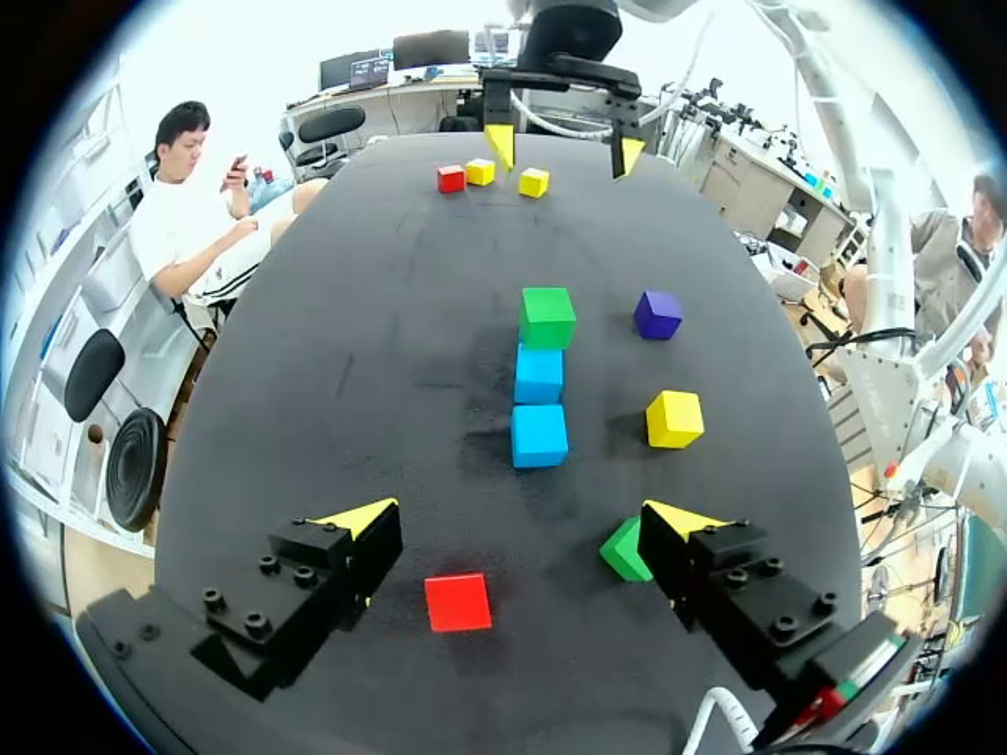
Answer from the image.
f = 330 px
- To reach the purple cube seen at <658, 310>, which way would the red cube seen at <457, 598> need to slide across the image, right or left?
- Right.
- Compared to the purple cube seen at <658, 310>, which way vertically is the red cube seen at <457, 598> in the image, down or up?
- Down.
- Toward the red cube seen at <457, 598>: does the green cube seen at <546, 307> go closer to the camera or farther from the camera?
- Closer.
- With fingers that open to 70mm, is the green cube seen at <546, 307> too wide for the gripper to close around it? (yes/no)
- No.
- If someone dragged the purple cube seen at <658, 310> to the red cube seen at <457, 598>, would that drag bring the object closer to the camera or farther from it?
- Closer.
